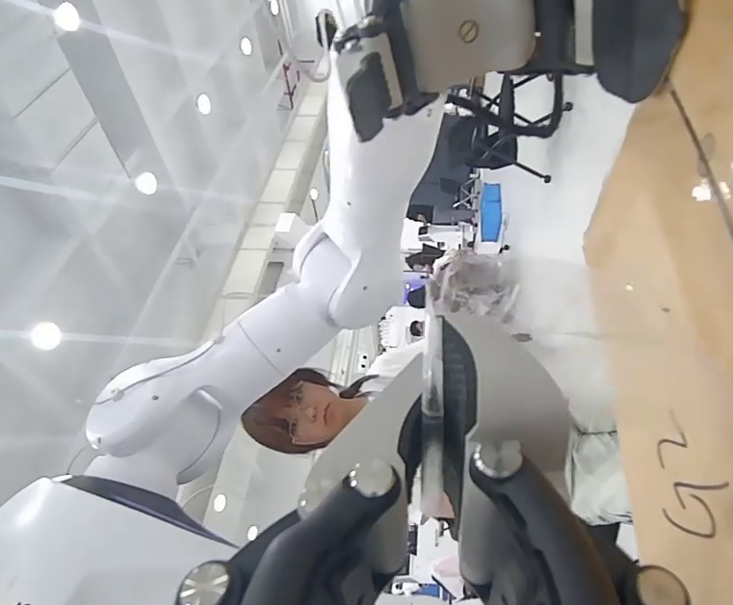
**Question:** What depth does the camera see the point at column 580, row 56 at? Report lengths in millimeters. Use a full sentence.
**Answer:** Along the camera's viewing axis, the point at column 580, row 56 is 188 mm out.

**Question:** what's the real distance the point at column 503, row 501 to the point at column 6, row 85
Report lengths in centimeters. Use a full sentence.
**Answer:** The distance from the point at column 503, row 501 to the point at column 6, row 85 is 481.7 cm.

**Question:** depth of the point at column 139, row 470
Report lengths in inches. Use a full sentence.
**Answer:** The distance from the camera to the point at column 139, row 470 is 19.8 in.

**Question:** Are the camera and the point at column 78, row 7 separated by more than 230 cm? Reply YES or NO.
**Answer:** YES

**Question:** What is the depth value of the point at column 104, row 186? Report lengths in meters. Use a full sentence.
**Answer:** The estimated depth of the point at column 104, row 186 from the camera is 4.600 m.

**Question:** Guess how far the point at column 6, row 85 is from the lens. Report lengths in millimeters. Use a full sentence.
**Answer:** From the viewpoint of this photo, the point at column 6, row 85 is 3782 mm away.

